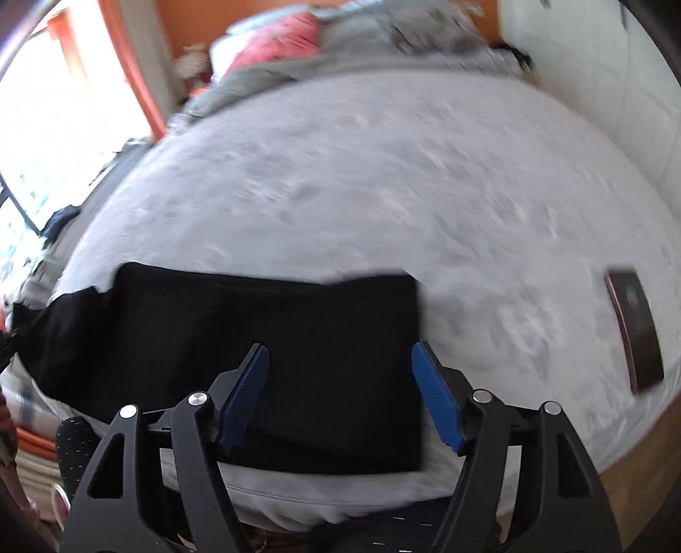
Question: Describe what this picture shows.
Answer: A gripper with two fingers is in front of a bed that has a folded dark garment and a phone lying on it, with pillows at the far end and a bright window to the left.

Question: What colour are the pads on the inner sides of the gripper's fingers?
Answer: The pads on the gripper's fingers are blue.

Question: How far away does pixel (387, 360) sit from the point where this was shot? A rough figure will do.
Answer: Roughly 7 inches

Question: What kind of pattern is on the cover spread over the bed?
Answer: The bed cover has a faint floral pattern.

Question: I need to know: is pixel (223, 149) nearer the camera than pixel (446, 308) is?
Answer: No

Question: Where along the depth axis is the pants at (319, 361), counting from the camera? A rough figure will do.
Answer: Roughly 8 inches

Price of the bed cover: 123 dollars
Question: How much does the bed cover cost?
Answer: The bed cover costs 123 dollars.

